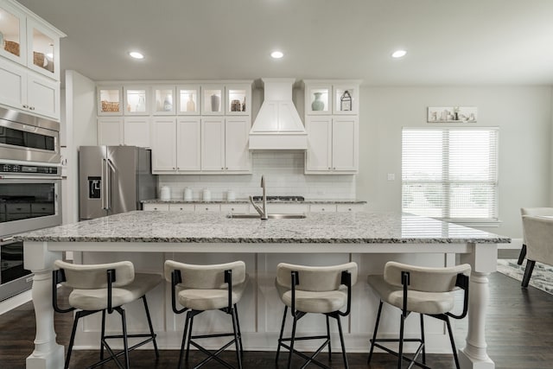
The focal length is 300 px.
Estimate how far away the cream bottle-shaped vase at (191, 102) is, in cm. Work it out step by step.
Opposite edges: (191, 93), (191, 112)
True span ≈ 30.3 cm
Span in the image = 112 - 93 = 19 px
Depth = focal length * true span / span in the image = 300 * 30.3 / 19 = 478.4 cm
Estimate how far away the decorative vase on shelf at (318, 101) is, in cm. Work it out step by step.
Opposite edges: (317, 92), (317, 111)
True span ≈ 30.0 cm
Span in the image = 111 - 92 = 19 px
Depth = focal length * true span / span in the image = 300 * 30.0 / 19 = 473.7 cm
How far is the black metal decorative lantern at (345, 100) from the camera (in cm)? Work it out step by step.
Opposite edges: (346, 89), (346, 111)
True span ≈ 33.9 cm
Span in the image = 111 - 89 = 22 px
Depth = focal length * true span / span in the image = 300 * 33.9 / 22 = 462.3 cm
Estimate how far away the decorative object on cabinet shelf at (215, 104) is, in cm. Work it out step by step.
Opposite edges: (215, 94), (216, 112)
True span ≈ 28.7 cm
Span in the image = sqrt((216 - 215)^2 + (112 - 94)^2) = 18 px
Depth = focal length * true span / span in the image = 300 * 28.7 / 18 = 478.3 cm
